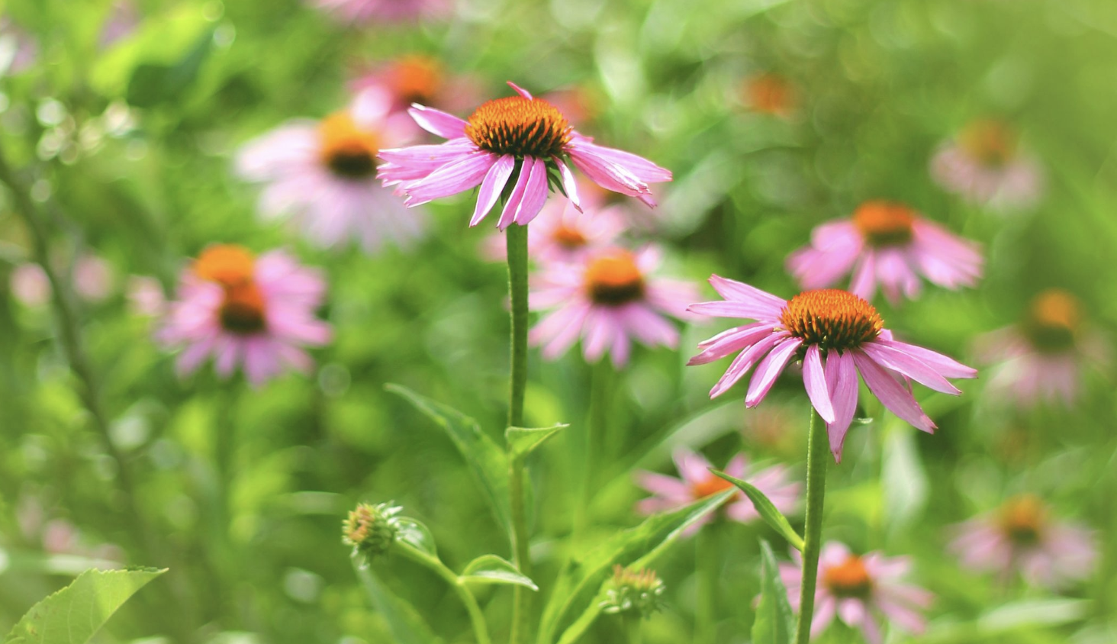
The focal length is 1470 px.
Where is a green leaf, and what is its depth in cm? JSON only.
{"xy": [616, 552], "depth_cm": 44.3}
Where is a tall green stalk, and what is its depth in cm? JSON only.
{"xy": [813, 523], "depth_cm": 41.0}
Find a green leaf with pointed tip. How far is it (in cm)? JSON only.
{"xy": [471, 451], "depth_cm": 44.6}
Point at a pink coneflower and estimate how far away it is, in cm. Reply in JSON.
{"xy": [510, 154], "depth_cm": 45.5}
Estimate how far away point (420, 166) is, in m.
0.447
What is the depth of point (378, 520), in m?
0.429
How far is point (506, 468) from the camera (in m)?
0.447
